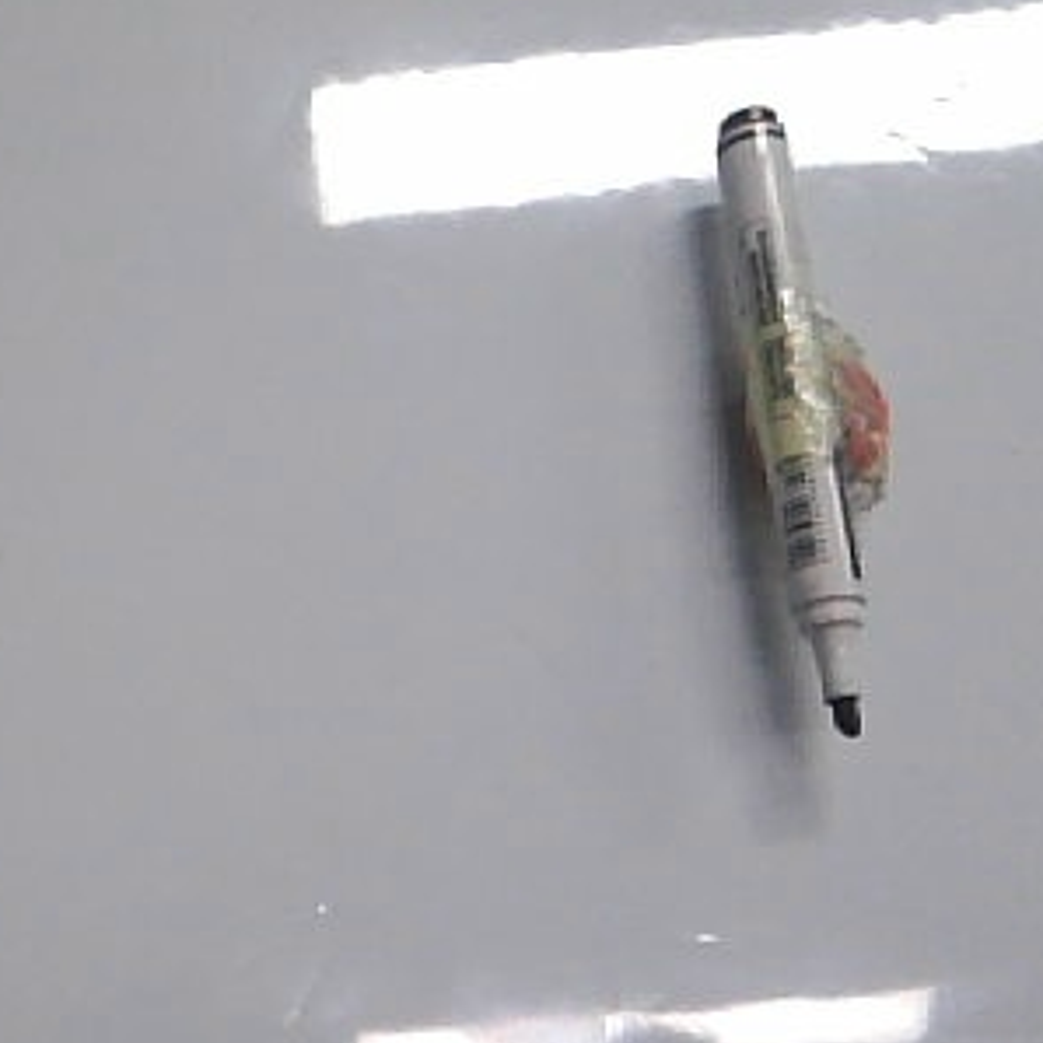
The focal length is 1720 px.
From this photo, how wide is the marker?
1.7 centimeters.
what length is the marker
13.4 centimeters.
